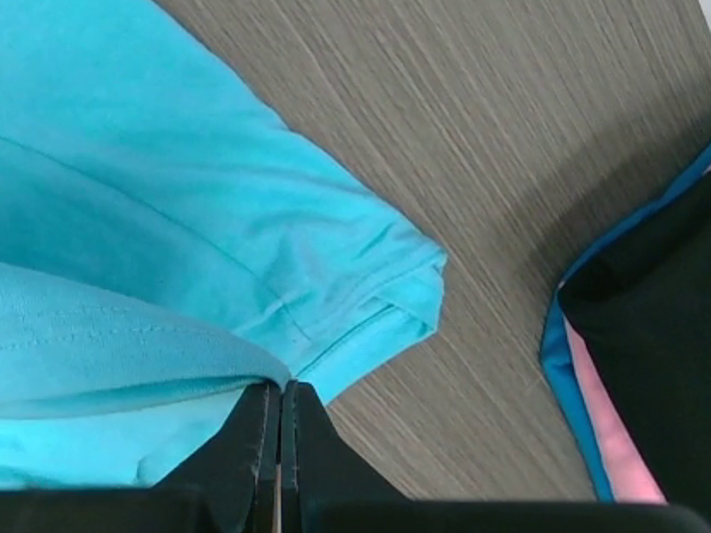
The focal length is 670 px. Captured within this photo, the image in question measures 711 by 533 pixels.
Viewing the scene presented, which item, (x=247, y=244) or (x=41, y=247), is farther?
(x=247, y=244)

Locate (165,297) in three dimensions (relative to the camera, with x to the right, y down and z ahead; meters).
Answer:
(-0.078, 0.013, 0.270)

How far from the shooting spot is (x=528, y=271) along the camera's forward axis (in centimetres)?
36.3

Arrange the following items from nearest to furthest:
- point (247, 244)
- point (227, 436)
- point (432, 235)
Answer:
point (227, 436), point (247, 244), point (432, 235)

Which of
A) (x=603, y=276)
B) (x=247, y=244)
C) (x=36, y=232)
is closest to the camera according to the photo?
(x=36, y=232)

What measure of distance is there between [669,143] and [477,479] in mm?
216

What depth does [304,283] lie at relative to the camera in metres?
0.282

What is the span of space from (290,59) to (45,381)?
0.176 m

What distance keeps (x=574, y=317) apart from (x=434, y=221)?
0.078 m

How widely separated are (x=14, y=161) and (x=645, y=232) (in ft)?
0.862

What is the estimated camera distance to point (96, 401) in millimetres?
161

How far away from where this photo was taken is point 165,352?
15.8 cm

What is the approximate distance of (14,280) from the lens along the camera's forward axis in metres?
0.164

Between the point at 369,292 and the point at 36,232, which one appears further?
the point at 369,292

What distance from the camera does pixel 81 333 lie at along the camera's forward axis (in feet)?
0.524

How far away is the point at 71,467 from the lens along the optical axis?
0.244 meters

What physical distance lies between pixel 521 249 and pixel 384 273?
0.090m

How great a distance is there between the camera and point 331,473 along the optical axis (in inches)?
3.50

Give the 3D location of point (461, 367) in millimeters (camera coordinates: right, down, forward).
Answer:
(55, 53, 351)

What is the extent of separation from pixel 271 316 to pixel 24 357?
0.434ft

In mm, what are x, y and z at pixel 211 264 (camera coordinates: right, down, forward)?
(-60, -1, 276)

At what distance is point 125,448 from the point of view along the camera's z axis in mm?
250

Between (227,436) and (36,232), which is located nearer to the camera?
(227,436)
